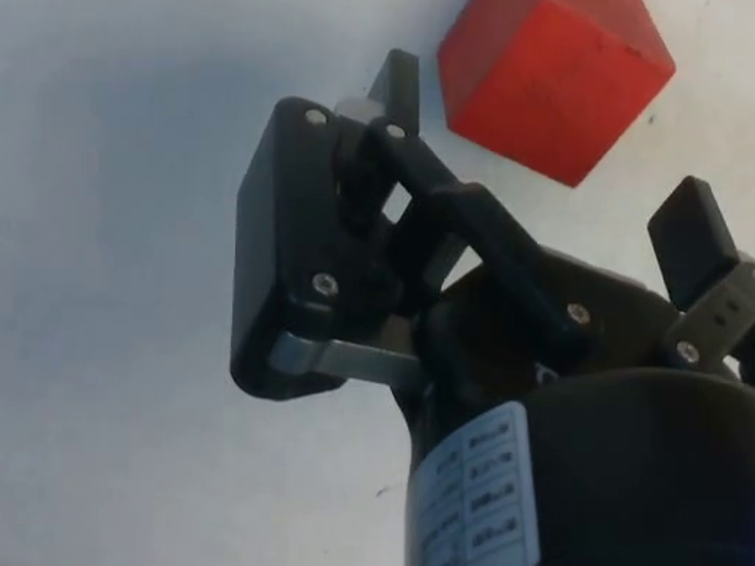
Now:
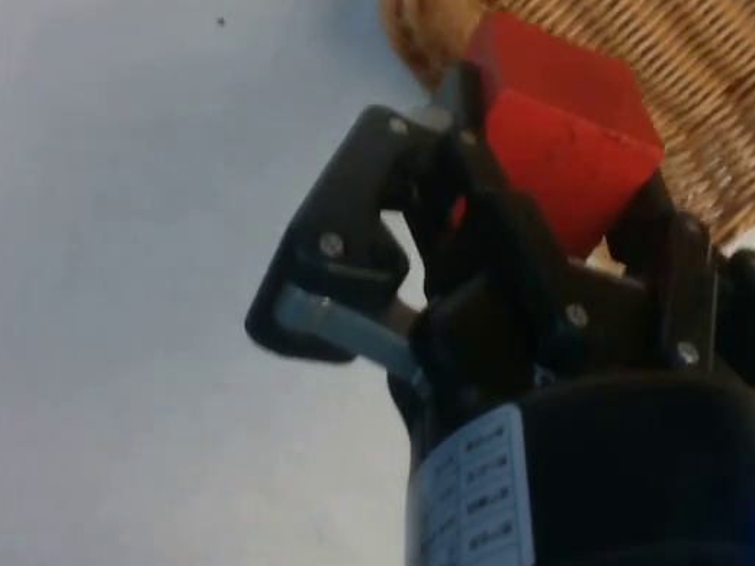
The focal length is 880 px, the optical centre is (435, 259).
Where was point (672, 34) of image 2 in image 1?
out of view
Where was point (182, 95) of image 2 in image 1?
out of view
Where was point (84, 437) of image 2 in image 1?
[64, 217]
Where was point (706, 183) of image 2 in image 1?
out of view
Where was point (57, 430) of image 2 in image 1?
[25, 200]
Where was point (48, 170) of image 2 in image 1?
out of view
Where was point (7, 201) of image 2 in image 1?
out of view
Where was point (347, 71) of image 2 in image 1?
out of view
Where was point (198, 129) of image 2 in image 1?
out of view
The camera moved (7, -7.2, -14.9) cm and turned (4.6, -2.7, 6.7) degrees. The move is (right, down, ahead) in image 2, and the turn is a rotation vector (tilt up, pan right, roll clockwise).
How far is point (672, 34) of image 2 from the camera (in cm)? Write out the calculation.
Same point in image 1: out of view, so can't triangulate
Estimated depth ≈ 36.9 cm
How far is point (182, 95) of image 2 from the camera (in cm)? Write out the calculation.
Same point in image 1: out of view, so can't triangulate
Estimated depth ≈ 38.0 cm
